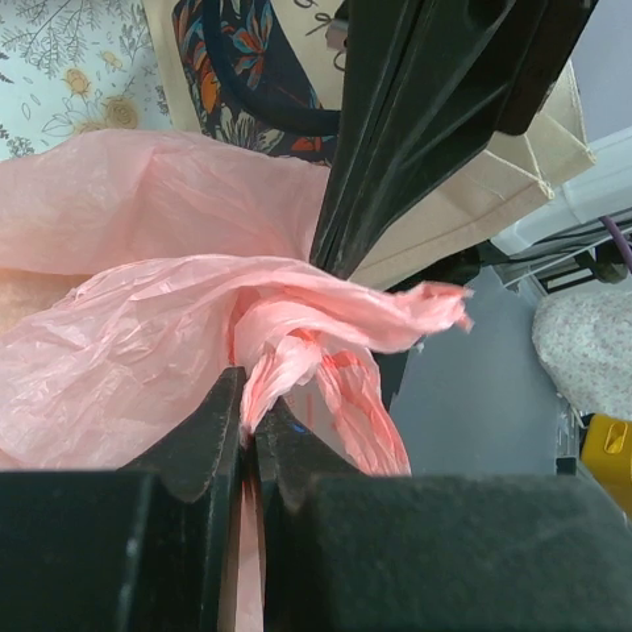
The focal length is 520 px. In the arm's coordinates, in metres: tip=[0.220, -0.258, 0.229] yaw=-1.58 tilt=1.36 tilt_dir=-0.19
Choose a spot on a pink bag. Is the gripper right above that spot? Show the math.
Pink bag: pixel (95, 368)
Where the gripper would land: (248, 383)
Offset right in the image ≈ -0.032 m
Offset up in the image ≈ 0.007 m
Image right, in the arm's axes = (cos(yaw), sin(yaw)) = (cos(-1.58), sin(-1.58)) = (-0.009, -1.000)
Image up, in the arm's axes = (-sin(yaw), cos(yaw)) = (1.000, -0.009)
Move = offset right · image right + offset up · image up = -0.032 · (-0.009, -1.000) + 0.007 · (1.000, -0.009) = (0.007, 0.032) m
Target = tip + move = (0.220, -0.258) + (0.007, 0.032) = (0.227, -0.226) m
Length of the move = √(0.007² + 0.032²) = 0.033 m
Lined up (within 0.02 m)? 0.033 ≥ 0.02, so no
